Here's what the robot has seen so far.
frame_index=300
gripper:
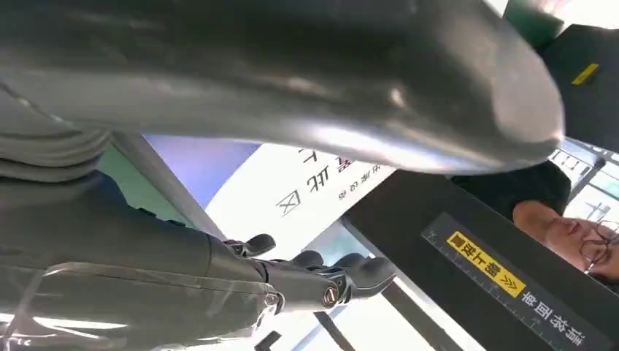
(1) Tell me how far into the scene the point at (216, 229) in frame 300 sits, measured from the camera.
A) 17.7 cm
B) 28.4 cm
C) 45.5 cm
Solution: B
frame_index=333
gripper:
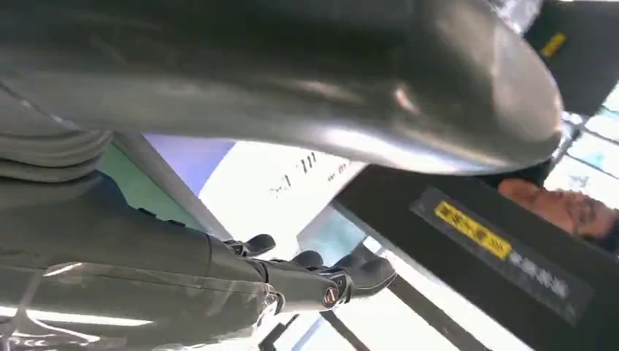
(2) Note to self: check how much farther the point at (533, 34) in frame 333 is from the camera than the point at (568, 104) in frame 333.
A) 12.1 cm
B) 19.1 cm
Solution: A
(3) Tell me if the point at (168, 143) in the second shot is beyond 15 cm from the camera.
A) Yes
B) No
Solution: A
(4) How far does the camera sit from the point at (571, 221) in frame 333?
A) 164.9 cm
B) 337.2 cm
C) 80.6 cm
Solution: C
